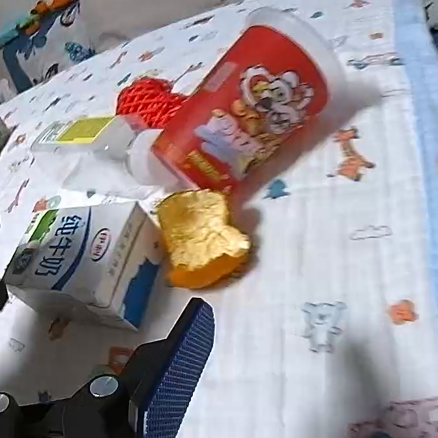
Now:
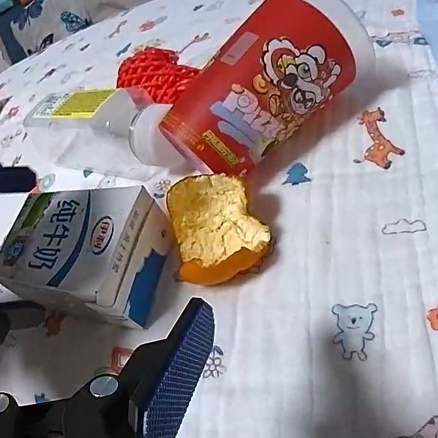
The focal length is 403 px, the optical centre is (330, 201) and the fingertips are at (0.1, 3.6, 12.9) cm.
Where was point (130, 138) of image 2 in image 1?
[127, 161]
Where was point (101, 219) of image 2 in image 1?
[100, 230]
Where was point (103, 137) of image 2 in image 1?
[103, 161]
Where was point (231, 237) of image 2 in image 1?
[216, 246]
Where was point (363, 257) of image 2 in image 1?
[333, 260]
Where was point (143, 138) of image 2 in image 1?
[138, 160]
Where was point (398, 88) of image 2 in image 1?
[371, 107]
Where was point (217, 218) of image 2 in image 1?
[204, 230]
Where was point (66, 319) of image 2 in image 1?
[70, 324]
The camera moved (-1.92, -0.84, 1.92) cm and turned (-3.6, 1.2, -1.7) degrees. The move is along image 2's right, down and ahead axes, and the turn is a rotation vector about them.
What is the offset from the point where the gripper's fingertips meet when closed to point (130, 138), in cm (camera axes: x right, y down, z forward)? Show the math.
Same point in image 1: (127, 161)
Lens distortion: too large to triangulate
Depth ≈ 22.5 cm
Right of the camera ≈ -12.4 cm
Down from the camera ≈ -3.9 cm
Offset = (right, down, depth) - fingertips = (-12.4, -3.9, 22.5) - (0.1, 3.6, 12.9) = (-12.5, -7.5, 9.6) cm
Between the fingers? no
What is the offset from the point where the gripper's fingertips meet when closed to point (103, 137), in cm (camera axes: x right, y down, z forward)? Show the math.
Same point in image 1: (103, 161)
Lens distortion: too large to triangulate
Depth ≈ 23.4 cm
Right of the camera ≈ -15.1 cm
Down from the camera ≈ -4.2 cm
Offset = (right, down, depth) - fingertips = (-15.1, -4.2, 23.4) - (0.1, 3.6, 12.9) = (-15.2, -7.8, 10.5) cm
Between the fingers? no
